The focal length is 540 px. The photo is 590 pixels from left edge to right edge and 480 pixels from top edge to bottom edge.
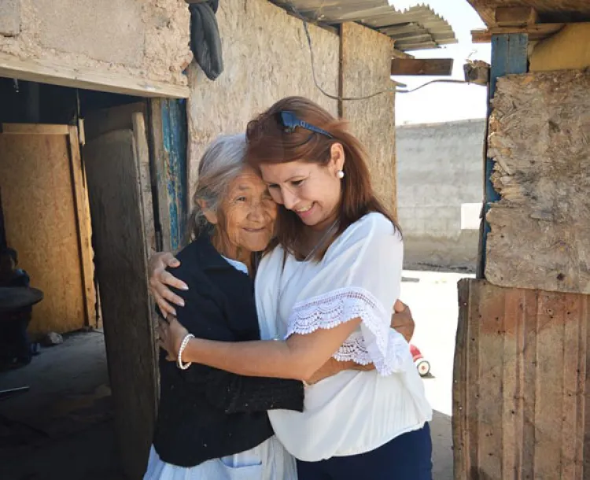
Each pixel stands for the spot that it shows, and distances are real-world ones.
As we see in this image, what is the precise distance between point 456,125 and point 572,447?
453 inches

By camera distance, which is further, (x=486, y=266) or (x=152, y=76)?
(x=152, y=76)

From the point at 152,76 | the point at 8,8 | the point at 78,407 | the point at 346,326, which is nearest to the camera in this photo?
the point at 346,326

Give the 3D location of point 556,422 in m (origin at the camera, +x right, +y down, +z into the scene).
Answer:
(1.17, 0.81, 2.42)

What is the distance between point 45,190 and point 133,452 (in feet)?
14.6

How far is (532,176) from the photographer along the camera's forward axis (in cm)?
237

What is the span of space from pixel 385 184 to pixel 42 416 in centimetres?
395

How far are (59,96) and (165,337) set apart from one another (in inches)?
235

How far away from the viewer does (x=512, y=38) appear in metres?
2.38

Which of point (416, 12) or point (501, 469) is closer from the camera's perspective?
point (501, 469)

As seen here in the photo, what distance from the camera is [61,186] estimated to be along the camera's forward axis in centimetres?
706

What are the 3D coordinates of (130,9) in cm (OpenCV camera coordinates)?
(-87, -123, 288)

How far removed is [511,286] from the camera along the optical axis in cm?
241

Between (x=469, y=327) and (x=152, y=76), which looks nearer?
(x=469, y=327)

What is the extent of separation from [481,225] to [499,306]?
0.38 metres

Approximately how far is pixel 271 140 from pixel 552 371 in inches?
68.2

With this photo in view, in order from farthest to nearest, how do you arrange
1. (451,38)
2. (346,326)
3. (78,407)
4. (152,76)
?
(451,38)
(78,407)
(152,76)
(346,326)

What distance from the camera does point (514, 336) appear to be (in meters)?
2.46

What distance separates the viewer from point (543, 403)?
2439 millimetres

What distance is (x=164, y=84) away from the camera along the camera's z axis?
3.09m

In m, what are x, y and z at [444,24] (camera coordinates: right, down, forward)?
(1.45, -2.09, 5.27)

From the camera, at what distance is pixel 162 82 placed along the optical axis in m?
3.08

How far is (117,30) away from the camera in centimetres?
280
